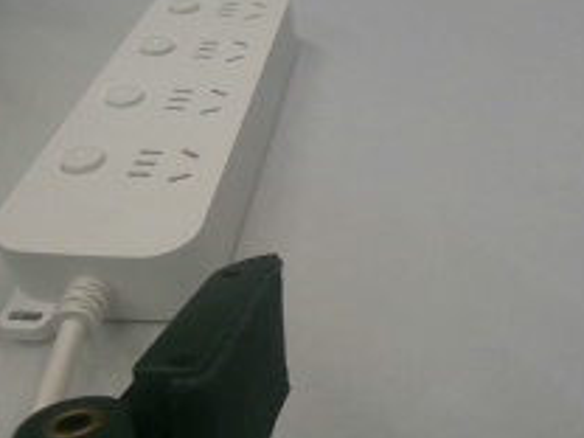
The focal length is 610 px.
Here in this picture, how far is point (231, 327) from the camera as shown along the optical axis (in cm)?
8.1

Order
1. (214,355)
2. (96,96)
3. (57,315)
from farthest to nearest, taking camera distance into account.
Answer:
(96,96) → (57,315) → (214,355)

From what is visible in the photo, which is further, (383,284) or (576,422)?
(383,284)

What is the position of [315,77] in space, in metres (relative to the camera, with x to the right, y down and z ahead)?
(0.014, -0.075, 0.332)

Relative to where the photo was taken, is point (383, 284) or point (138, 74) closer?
point (383, 284)

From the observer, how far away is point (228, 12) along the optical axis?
0.320 m

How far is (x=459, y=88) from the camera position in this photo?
1.045 feet

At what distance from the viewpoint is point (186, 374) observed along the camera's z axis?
71 mm

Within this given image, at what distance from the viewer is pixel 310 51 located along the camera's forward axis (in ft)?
1.161

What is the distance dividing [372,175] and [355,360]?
9.8 centimetres

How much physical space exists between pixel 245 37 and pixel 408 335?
0.168 meters

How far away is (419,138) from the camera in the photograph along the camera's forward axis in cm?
28.6

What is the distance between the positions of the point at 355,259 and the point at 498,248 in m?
0.056

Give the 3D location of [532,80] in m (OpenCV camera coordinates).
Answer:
(0.131, -0.076, 0.322)

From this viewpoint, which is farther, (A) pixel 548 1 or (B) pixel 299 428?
(A) pixel 548 1

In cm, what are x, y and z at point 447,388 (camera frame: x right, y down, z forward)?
(4.9, 5.4, 18.6)

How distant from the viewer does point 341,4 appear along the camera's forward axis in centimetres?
40.0

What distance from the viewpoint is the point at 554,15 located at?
1.235 feet

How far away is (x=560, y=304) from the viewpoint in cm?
20.7

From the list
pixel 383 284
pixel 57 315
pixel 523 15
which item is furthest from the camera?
pixel 523 15

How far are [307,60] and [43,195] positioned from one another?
175mm

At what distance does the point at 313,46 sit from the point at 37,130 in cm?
15.1

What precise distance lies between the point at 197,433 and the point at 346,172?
0.208 metres
